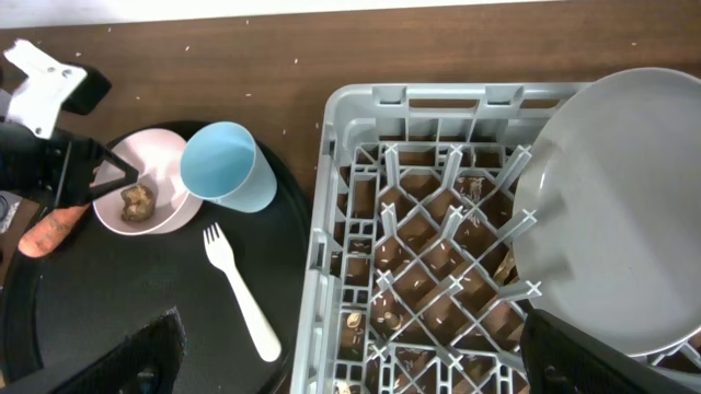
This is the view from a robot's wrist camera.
Want the small white bowl at (149, 149) farther from the image centre? Push it from which side, left or right?
Answer:
right
A vertical line starts at the photo's centre and slides sideways. To reach a side edge without ever crossing the round tray at (83, 296), which way should it slide, left or right?
Answer:
right
